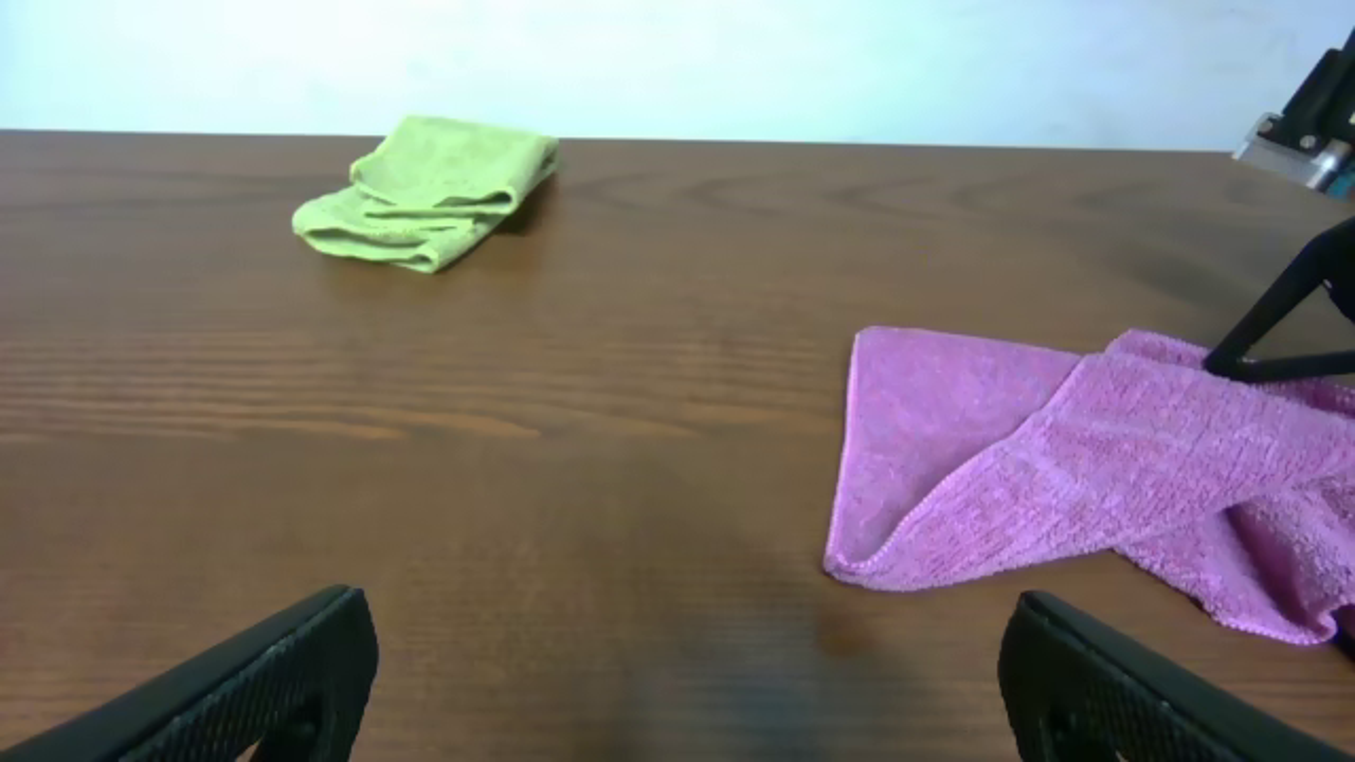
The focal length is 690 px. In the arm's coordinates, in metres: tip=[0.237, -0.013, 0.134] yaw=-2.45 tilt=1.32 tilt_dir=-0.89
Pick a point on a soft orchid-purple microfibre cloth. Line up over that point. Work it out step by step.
Soft orchid-purple microfibre cloth: pixel (1032, 456)
Going straight down, the gripper lands: below the image
Gap right in the image: about 0.174 m
Gap up in the image: about 0.176 m
Image right, in the arm's axes = (cos(yaw), sin(yaw)) = (cos(-2.45), sin(-2.45)) = (-0.770, -0.638)
Image up, in the arm's axes = (-sin(yaw), cos(yaw)) = (0.638, -0.770)
Move = gap right * image right + gap up * image up = 0.174 * (-0.770, -0.638) + 0.176 * (0.638, -0.770) = (-0.022, -0.247) m
Target = tip + move = (0.237, -0.013) + (-0.022, -0.247) = (0.215, -0.260) m
Length of the move = sqrt((-0.022)^2 + (-0.247)^2) = 0.248 m
Already lined up (within 0.02 m)? 0.248 >= 0.02, so no
